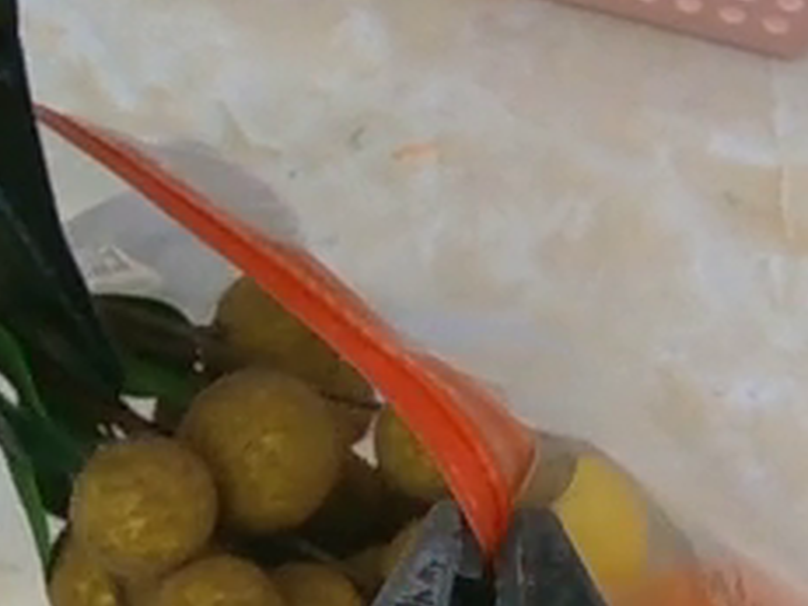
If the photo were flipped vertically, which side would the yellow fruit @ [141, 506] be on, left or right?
Left.

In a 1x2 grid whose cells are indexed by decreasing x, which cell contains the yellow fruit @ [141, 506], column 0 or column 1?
Column 1.

